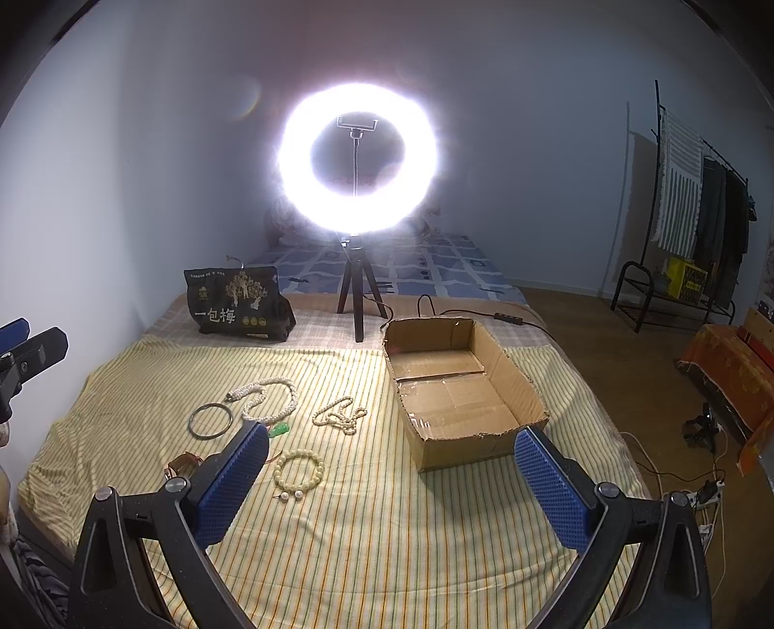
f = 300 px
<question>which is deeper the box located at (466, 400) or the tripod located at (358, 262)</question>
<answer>The tripod</answer>
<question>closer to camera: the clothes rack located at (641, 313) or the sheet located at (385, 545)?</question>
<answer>The sheet</answer>
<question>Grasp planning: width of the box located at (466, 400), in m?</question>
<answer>0.178 m</answer>
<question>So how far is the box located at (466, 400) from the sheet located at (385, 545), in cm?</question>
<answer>24.0 cm</answer>
